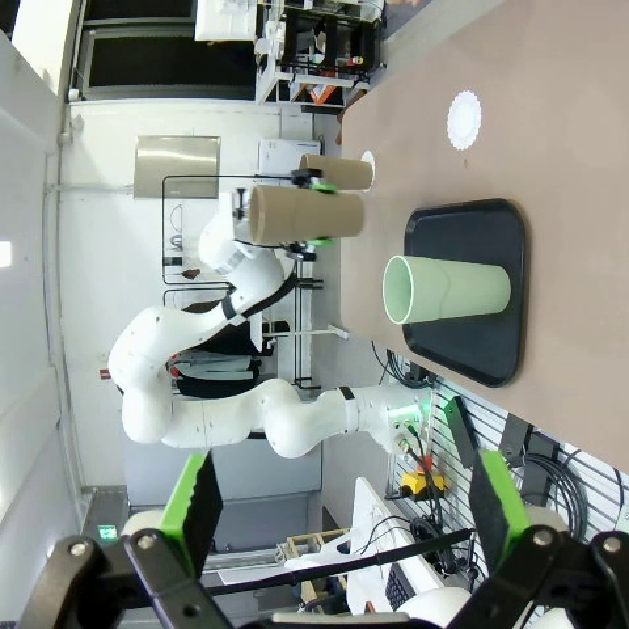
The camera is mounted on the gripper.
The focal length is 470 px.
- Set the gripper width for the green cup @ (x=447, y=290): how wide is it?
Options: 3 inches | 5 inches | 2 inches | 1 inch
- 3 inches
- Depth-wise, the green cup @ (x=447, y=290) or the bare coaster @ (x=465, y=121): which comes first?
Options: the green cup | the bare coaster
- the green cup
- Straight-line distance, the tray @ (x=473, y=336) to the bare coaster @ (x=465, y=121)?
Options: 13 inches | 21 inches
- 13 inches
